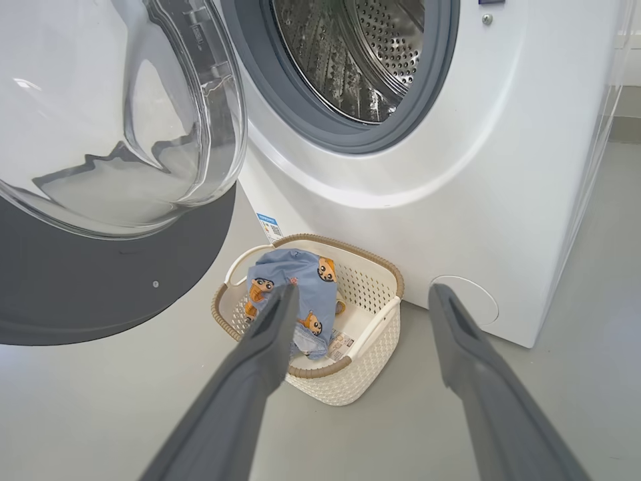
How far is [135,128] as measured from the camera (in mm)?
298

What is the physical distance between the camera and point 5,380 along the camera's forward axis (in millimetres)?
739

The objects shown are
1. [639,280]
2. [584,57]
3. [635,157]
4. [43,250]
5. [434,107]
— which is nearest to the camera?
[584,57]

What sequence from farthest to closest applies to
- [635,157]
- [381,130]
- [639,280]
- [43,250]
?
[635,157] → [639,280] → [381,130] → [43,250]

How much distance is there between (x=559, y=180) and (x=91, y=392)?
0.819 meters

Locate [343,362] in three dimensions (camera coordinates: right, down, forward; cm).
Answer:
(2.8, 14.2, 38.5)

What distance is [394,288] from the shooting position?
502 millimetres

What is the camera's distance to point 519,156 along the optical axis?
29.3cm

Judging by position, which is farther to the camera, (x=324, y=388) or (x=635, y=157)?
(x=635, y=157)

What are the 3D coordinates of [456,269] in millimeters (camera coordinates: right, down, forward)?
(190, 40, 444)

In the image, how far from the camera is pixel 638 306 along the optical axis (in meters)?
0.463

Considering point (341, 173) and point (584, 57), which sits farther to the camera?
point (341, 173)

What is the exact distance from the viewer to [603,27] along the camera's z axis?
20.1 centimetres

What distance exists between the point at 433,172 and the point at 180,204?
28.3 cm

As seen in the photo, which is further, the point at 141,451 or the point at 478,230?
the point at 141,451

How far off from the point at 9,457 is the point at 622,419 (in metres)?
0.940

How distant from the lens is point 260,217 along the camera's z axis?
28.80 inches

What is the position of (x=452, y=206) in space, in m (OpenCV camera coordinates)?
(0.157, -0.041, 0.379)

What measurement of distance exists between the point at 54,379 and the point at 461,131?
872mm

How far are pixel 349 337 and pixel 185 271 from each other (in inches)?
11.90

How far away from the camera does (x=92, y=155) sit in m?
0.277

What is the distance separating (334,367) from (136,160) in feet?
0.977

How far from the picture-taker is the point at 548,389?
1.371 ft
